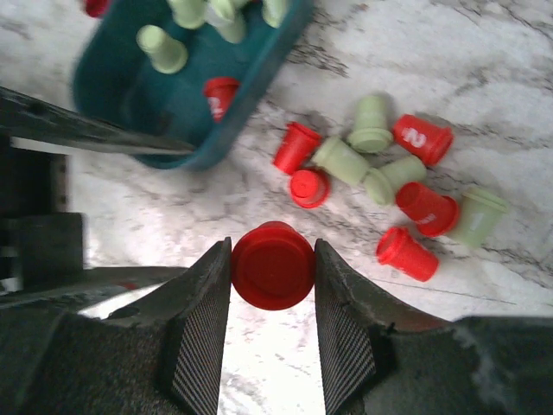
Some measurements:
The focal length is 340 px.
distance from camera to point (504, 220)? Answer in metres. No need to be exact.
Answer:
0.28 m
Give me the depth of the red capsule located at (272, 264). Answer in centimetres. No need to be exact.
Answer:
14 cm
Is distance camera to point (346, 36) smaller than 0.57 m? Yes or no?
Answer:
yes
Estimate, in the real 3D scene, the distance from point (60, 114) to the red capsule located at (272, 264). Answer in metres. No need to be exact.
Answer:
0.13 m
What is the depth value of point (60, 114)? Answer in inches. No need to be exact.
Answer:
7 in
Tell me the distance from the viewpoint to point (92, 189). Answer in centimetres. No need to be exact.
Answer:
37 cm
